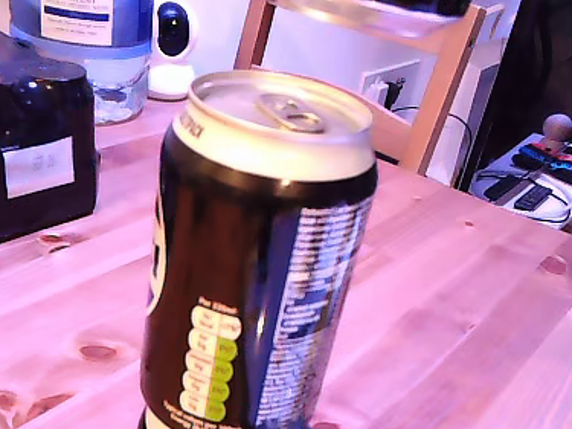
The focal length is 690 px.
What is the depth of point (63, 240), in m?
0.557
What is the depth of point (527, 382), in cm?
49.0
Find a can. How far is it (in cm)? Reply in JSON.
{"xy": [267, 154], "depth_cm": 17.6}
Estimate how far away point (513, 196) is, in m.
1.666
